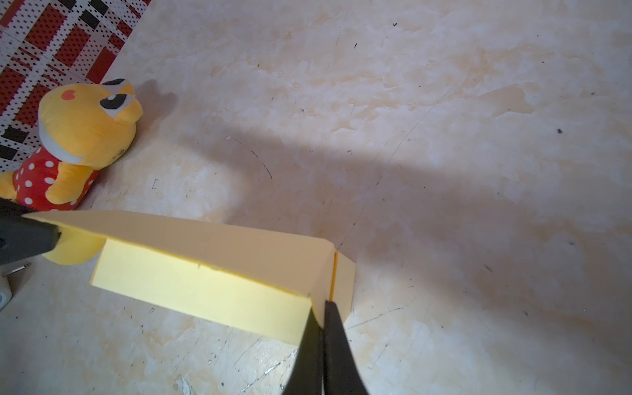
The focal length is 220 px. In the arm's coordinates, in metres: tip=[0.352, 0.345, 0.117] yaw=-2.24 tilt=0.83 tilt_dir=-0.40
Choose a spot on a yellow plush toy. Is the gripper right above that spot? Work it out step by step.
Yellow plush toy: pixel (78, 143)
Where the gripper would land: (352, 295)
Error right in the picture ≈ -0.303 m
Error up in the picture ≈ 0.152 m
Picture right, in the arm's axes = (cos(yaw), sin(yaw)) = (cos(-2.24), sin(-2.24)) = (-0.620, -0.784)
Picture up, in the arm's axes = (-sin(yaw), cos(yaw)) = (0.784, -0.620)
Move = error right × picture right + error up × picture up = -0.303 × (-0.620, -0.784) + 0.152 × (0.784, -0.620) = (0.307, 0.143) m
New position = tip + move = (0.352, 0.345) + (0.307, 0.143) = (0.659, 0.488) m
Distance to move = √(0.307² + 0.143²) = 0.339 m
Lined up (within 0.02 m)? 0.339 ≥ 0.02, so no
